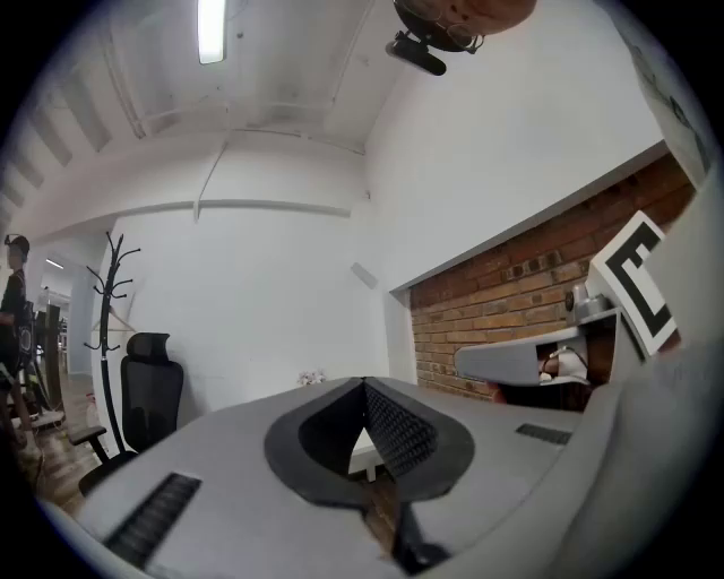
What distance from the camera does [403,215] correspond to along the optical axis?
1063 millimetres

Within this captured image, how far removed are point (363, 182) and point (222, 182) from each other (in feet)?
4.533

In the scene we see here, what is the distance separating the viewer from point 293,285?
118.6cm

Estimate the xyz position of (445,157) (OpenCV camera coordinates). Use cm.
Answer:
(41.9, -67.5, 70.1)

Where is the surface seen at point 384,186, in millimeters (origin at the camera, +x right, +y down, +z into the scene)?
(174, -870, 1310)

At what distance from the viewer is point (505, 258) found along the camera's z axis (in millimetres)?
601

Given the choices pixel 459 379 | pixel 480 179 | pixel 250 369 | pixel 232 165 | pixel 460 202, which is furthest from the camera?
pixel 232 165

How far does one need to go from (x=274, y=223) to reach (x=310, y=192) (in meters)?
0.433

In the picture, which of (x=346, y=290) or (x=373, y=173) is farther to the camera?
(x=373, y=173)

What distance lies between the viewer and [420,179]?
892mm

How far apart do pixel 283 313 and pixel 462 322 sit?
1104mm

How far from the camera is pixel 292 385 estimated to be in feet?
3.257

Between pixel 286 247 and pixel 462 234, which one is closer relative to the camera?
pixel 462 234

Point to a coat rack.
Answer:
[112,294]

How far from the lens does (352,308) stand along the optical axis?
4.205 ft

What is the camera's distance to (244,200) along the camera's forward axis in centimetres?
117.6

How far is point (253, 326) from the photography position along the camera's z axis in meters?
1.020

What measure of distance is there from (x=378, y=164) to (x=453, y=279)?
131.2 centimetres
